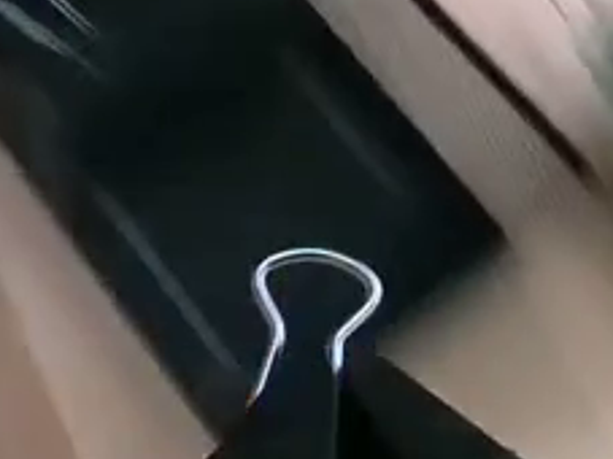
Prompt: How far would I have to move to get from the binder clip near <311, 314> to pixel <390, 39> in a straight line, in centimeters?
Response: Approximately 10.1 centimeters.

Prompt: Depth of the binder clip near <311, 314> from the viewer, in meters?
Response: Approximately 0.239 meters.

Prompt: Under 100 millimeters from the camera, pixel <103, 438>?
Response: No.

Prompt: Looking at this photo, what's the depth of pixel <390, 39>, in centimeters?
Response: Approximately 28.7 centimeters.

